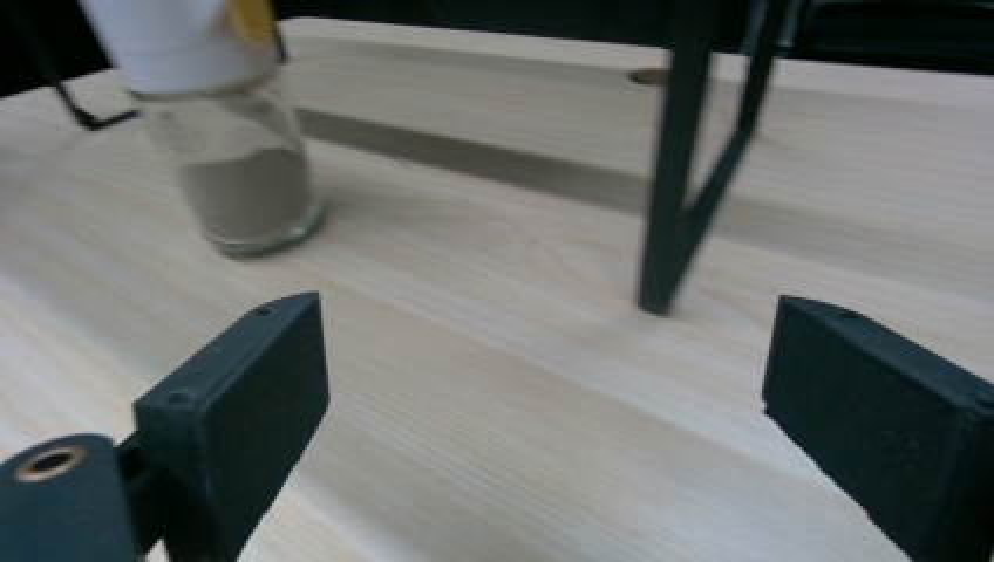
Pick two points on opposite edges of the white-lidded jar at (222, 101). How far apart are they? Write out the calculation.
Real size ≈ 4.4 cm
Endpoints: (152, 139), (278, 72)
Size in pixels = √((278 - 152)² + (139 - 72)²) = 143 px
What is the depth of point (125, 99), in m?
0.374
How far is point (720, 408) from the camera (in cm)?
12.2
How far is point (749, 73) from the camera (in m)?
0.225
